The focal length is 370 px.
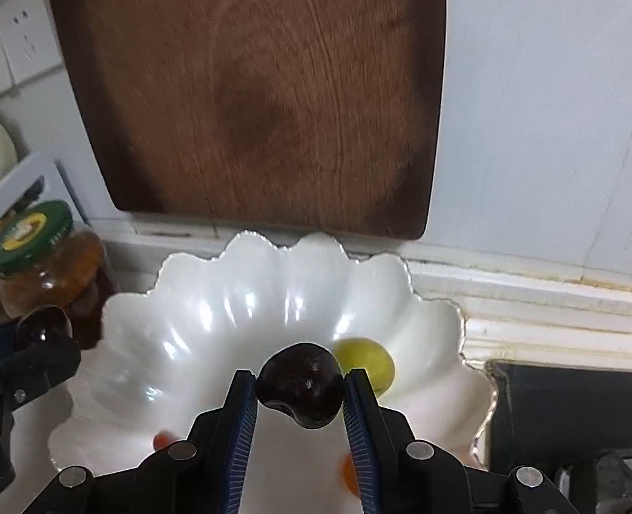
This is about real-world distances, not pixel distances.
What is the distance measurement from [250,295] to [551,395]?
0.266m

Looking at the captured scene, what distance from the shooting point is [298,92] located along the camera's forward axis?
8.01 inches

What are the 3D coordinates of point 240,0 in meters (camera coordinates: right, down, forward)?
(-0.040, -0.144, 0.170)

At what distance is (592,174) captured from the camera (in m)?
0.211

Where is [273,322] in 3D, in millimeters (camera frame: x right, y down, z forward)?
(-35, 54, 306)

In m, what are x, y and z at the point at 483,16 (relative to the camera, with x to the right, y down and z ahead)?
(0.099, -0.142, 0.169)

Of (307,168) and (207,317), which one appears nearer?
(307,168)

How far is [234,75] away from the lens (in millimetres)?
203

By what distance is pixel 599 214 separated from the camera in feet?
0.748

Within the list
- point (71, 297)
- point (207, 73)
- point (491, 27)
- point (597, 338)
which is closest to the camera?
point (491, 27)

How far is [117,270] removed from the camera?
0.390 metres

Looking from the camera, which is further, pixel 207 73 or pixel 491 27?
pixel 207 73

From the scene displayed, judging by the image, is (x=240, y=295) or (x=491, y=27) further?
(x=240, y=295)

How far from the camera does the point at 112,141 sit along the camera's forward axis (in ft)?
0.844

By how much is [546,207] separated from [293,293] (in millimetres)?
216

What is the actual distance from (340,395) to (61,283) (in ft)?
0.733

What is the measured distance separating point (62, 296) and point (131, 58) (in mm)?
176

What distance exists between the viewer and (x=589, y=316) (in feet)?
0.912

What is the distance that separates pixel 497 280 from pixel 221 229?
251 millimetres

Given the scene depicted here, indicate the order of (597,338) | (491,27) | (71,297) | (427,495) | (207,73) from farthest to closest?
(597,338) > (71,297) > (207,73) > (491,27) > (427,495)

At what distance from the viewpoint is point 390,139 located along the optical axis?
208 millimetres

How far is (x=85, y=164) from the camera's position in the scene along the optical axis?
12.66 inches

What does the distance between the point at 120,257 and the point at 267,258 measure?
7.57 inches
